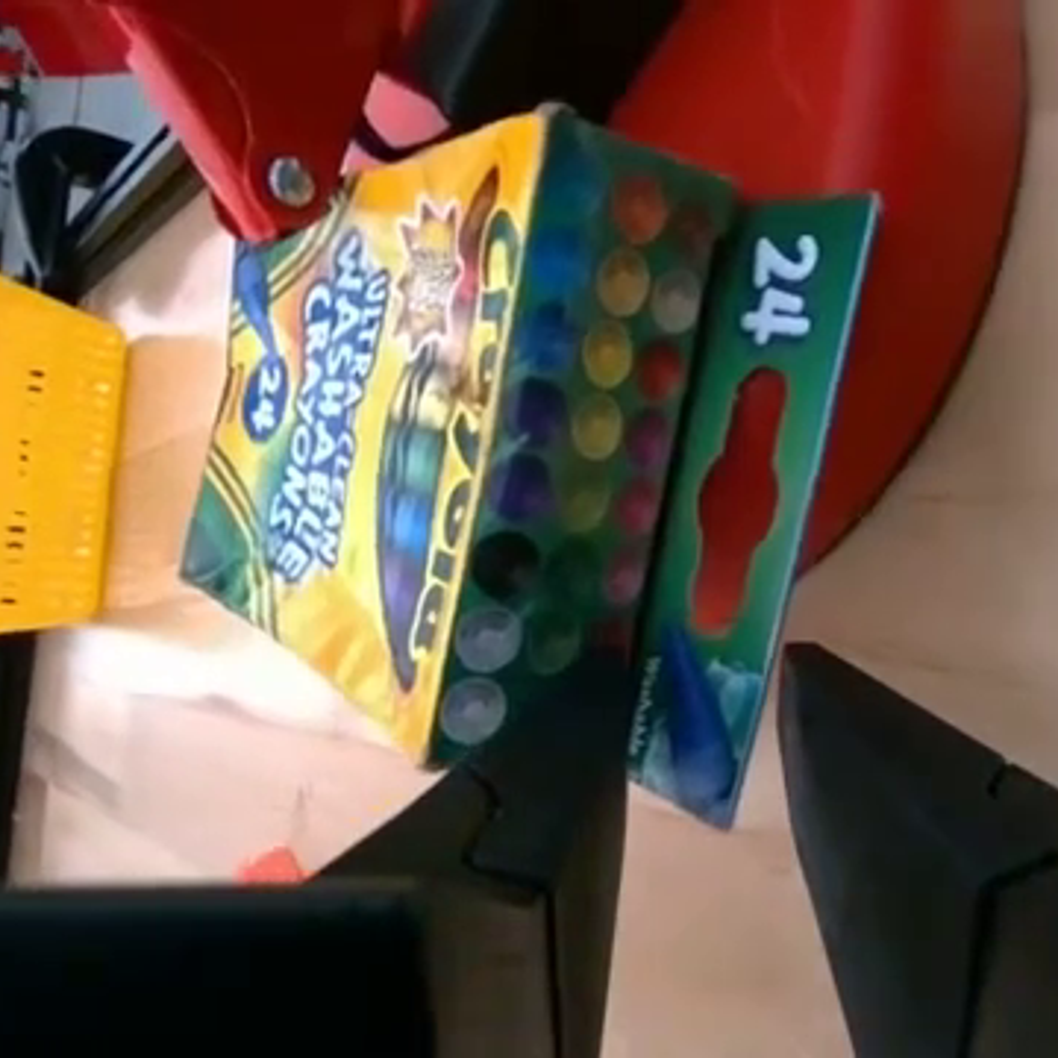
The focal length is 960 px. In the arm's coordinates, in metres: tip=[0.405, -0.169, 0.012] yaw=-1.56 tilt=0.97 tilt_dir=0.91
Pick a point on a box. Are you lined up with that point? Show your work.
Box: pixel (465, 324)
Where the gripper would land if lowered vertically: (714, 685)
Offset right in the image ≈ -0.015 m
Offset up in the image ≈ 0.042 m
Image right, in the arm's axes = (cos(yaw), sin(yaw)) = (cos(-1.56), sin(-1.56)) = (0.011, -1.000)
Image up, in the arm's axes = (-sin(yaw), cos(yaw)) = (1.000, 0.011)
Move = offset right · image right + offset up · image up = -0.015 · (0.011, -1.000) + 0.042 · (1.000, 0.011) = (0.042, 0.015) m
New position = tip + move = (0.405, -0.169) + (0.042, 0.015) = (0.447, -0.154) m
Distance to move = √(0.042² + 0.015²) = 0.045 m
Lined up (within 0.02 m)? 0.045 ≥ 0.02, so no
